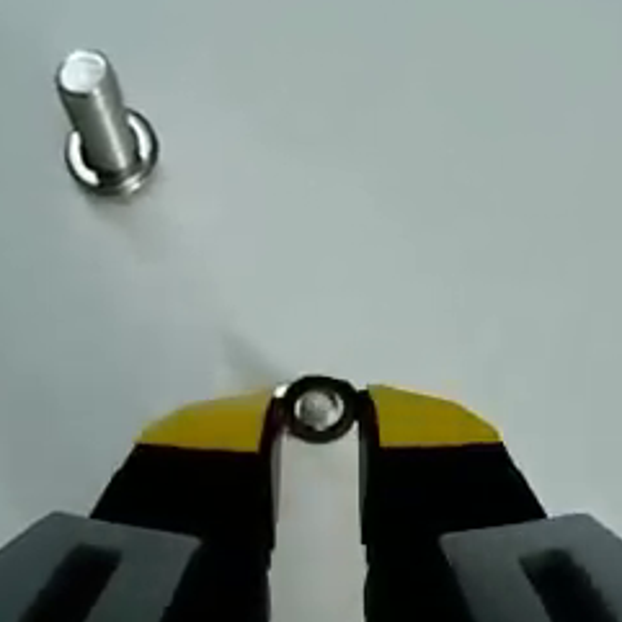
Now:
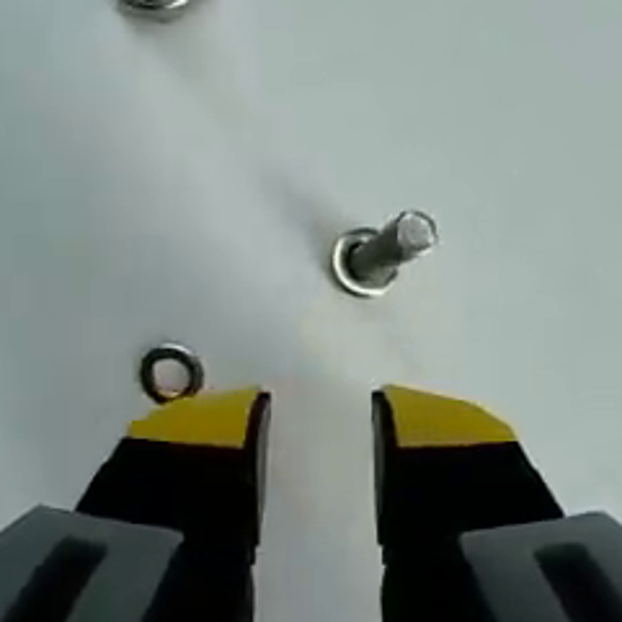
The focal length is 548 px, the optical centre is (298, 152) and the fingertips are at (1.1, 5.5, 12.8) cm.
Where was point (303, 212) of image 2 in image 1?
[258, 369]
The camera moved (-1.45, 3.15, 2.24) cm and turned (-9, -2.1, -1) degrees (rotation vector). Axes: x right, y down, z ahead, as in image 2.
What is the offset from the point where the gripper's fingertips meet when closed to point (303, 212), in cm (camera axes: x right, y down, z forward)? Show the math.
In image 1: (258, 369)
Lens distortion: too large to triangulate
Depth by eye: about 17.1 cm
Right of the camera = (x - centre x) * depth / focal length = (303 - 298) * 17.1 / 548 = 0.2 cm
Down from the camera = (y - centre y) * depth / focal length = (212 - 152) * 17.1 / 548 = 1.9 cm
From the fingertips = (right, down, depth) - fingertips = (0.2, 1.9, 17.1) - (1.1, 5.5, 12.8) = (-0.9, -3.6, 4.3) cm
Between the fingers? no
